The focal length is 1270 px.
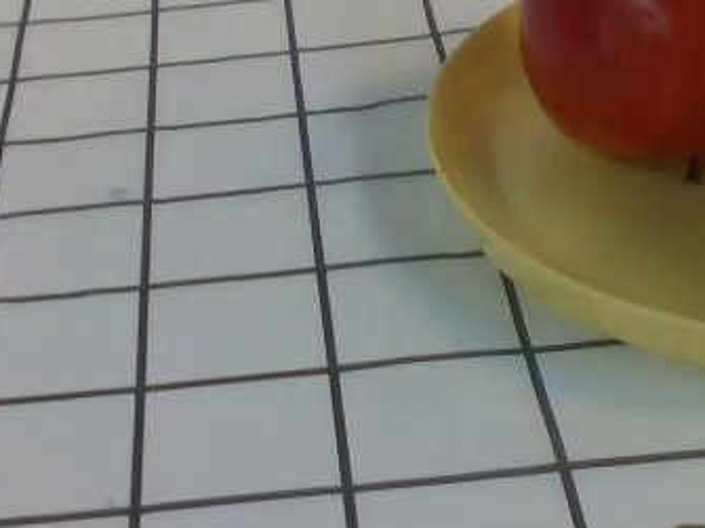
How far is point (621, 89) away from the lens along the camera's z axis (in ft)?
1.05

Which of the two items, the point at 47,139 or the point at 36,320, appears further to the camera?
the point at 47,139

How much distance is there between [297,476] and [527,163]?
0.13 meters

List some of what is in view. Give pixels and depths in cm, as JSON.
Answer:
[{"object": "yellow plate", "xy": [615, 242], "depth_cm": 33.9}]

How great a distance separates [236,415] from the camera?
0.994 ft

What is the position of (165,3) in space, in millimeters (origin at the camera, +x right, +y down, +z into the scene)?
(-69, -95, 470)

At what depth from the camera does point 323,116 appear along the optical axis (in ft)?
1.32

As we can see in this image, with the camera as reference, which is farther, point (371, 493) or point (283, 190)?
point (283, 190)

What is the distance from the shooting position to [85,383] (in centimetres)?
31.5

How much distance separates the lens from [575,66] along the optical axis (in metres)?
0.33

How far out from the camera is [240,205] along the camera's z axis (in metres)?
0.37

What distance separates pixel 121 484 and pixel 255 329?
0.06m

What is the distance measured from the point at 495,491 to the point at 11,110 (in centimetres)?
22.5

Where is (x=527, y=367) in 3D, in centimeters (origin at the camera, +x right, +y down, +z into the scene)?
(4.2, 2.5, 30.9)

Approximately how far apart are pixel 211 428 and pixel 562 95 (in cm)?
12.5

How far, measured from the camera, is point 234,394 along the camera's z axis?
0.31 m

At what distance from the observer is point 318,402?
0.30 m

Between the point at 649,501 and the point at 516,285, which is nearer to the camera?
the point at 649,501
